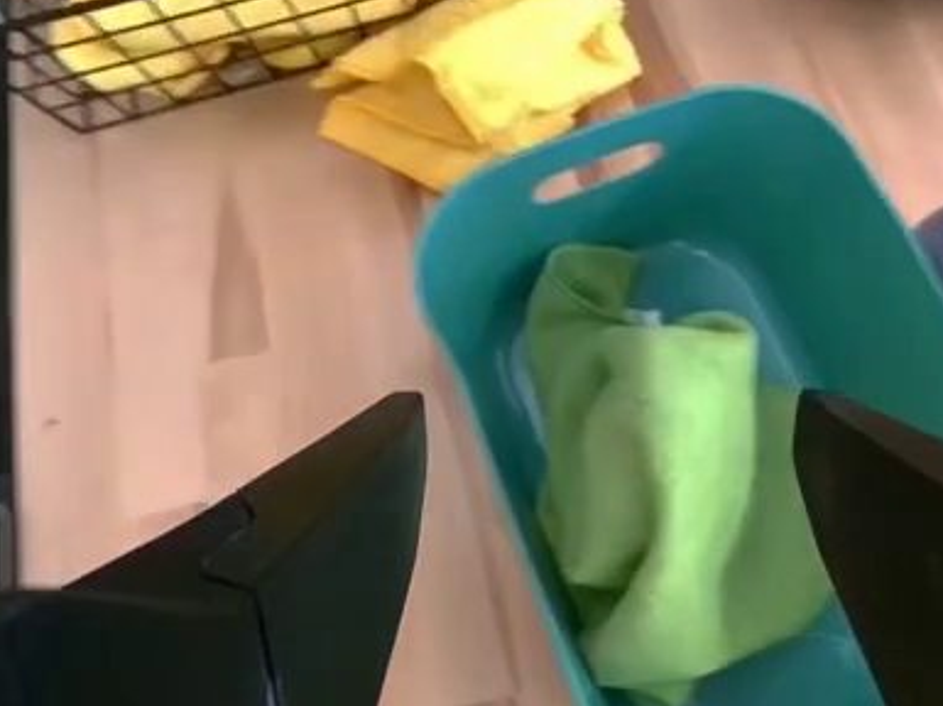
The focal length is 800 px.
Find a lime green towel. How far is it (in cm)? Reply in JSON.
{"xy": [655, 462], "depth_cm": 27.9}
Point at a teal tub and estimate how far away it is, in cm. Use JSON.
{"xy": [486, 241], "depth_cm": 35.3}
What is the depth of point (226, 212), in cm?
44.8
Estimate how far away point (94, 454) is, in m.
0.402
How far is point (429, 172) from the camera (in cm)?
43.9
